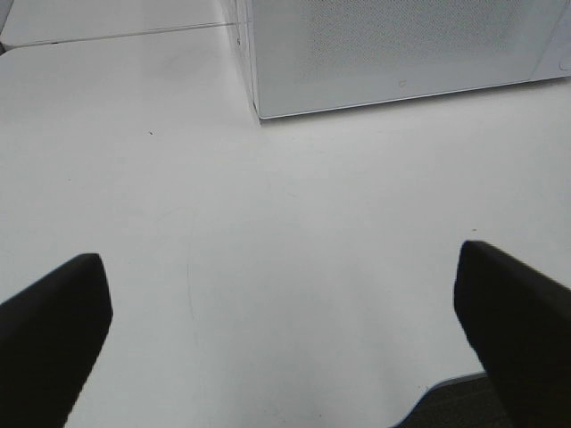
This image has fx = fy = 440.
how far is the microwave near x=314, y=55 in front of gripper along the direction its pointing approximately 400mm
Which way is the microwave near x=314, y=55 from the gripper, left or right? right
